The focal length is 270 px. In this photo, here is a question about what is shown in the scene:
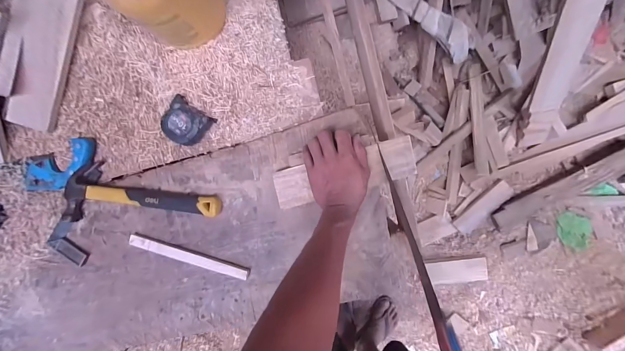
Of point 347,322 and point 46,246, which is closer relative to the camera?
point 46,246

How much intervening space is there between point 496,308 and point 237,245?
1219 millimetres

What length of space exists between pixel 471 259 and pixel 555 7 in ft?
2.984

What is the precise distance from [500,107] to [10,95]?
1.429m

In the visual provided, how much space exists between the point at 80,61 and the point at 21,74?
105 mm

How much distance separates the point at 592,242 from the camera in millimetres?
1077

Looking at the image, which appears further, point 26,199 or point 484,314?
point 484,314

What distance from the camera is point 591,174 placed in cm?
99.1

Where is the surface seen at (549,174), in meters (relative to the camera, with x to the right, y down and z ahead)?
(0.915, -0.006, 1.044)

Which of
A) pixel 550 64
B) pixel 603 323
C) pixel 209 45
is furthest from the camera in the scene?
pixel 603 323

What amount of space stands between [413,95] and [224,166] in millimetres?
866

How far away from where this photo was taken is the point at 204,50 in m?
0.541

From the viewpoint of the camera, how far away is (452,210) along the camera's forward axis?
3.540ft

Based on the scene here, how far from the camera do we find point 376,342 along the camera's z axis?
1.153 meters

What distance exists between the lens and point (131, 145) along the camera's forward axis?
1.913ft

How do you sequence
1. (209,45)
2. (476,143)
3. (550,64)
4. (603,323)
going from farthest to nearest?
(603,323) → (476,143) → (550,64) → (209,45)

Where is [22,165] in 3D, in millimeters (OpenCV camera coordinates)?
(-625, -21, 582)

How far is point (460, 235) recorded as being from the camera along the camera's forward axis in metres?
1.114

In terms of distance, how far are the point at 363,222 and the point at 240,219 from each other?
244mm

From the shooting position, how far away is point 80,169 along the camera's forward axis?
1.858ft

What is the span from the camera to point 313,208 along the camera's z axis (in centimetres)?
53.5

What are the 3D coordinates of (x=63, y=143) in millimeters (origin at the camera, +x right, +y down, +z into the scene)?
(-540, -69, 586)

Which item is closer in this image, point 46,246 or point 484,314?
point 46,246
